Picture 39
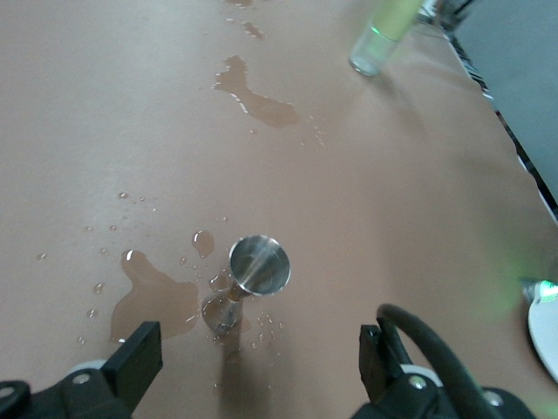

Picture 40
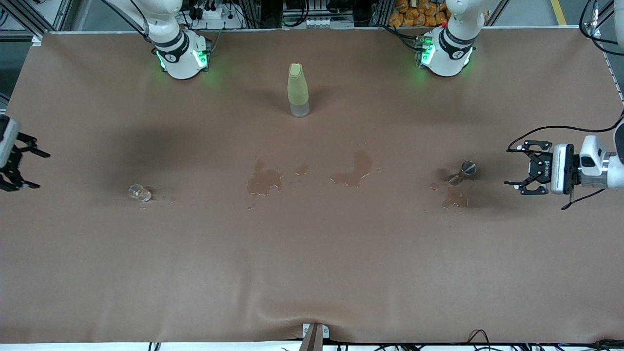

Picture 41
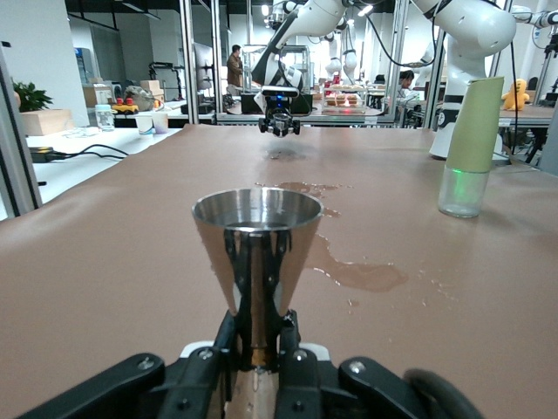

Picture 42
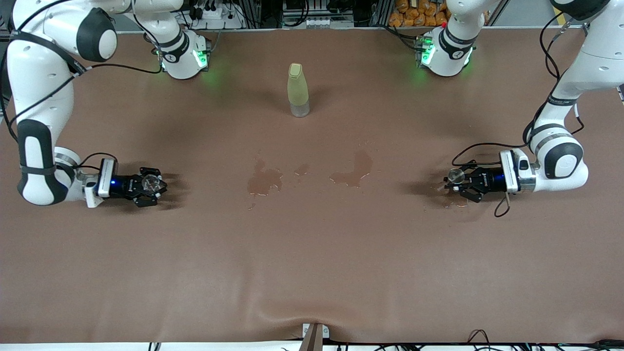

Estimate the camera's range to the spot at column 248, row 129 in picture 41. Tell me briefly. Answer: Around 158.1 cm.
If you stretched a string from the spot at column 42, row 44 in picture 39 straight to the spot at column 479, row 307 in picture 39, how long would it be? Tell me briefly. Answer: Best guess: 68.9 cm.
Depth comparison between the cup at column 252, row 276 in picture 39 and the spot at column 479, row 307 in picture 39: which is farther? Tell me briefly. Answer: The spot at column 479, row 307 in picture 39, I'd say.
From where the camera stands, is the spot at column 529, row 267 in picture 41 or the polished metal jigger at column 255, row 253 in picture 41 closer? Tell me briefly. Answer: It looks like the polished metal jigger at column 255, row 253 in picture 41 is nearer.
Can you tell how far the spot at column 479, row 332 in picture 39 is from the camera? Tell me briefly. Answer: Somewhere near 45.5 cm.
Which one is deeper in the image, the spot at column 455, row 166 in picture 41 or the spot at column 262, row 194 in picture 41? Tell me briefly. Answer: Probably the spot at column 455, row 166 in picture 41.
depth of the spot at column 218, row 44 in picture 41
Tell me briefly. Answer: The camera is 211.1 cm from the spot at column 218, row 44 in picture 41.
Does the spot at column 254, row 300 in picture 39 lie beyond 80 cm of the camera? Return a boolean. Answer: false
